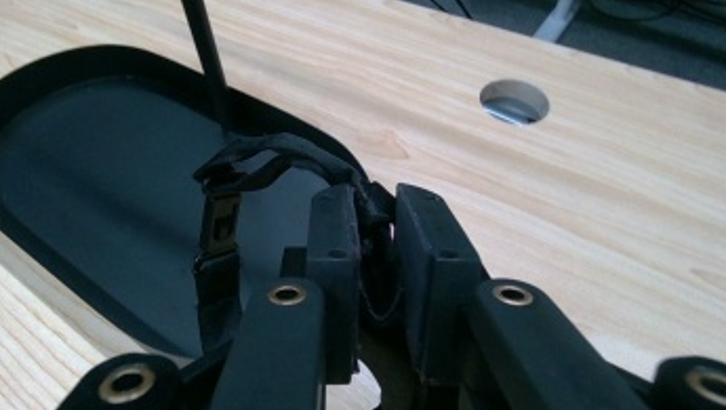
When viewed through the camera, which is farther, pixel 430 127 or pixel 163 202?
pixel 430 127

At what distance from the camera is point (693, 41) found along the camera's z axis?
151.4cm

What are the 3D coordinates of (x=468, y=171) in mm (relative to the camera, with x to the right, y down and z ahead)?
(68, -22, 301)

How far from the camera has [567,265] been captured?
261mm

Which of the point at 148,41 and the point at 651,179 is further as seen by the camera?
the point at 148,41

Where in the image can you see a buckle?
(219,217)

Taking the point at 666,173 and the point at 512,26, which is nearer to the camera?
the point at 666,173

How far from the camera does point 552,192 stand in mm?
292

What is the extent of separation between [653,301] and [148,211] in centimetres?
29.0

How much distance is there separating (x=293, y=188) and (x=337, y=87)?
0.344ft

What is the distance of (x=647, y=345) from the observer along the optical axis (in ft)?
0.772

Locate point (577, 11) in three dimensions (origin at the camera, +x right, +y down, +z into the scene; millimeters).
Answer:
(728, -659, 1598)

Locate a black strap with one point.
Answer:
[253,167]

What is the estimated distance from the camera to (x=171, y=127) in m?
0.317

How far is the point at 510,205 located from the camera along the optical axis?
286mm

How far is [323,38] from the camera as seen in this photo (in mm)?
387

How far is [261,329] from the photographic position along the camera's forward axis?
0.063 meters

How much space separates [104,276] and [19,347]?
0.052 metres

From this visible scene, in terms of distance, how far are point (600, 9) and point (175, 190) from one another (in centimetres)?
174.6
